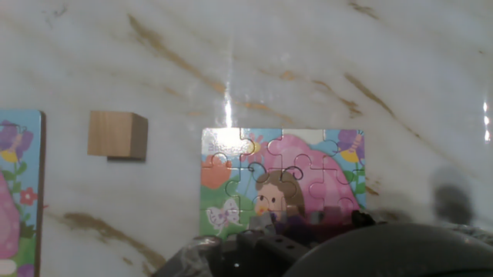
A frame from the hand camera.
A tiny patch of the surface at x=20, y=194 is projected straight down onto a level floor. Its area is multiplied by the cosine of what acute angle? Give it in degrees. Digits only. 3
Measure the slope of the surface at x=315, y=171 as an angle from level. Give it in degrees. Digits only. 1
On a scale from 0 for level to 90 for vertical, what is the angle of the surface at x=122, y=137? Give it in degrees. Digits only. 1
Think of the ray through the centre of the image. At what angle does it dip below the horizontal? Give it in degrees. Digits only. 85
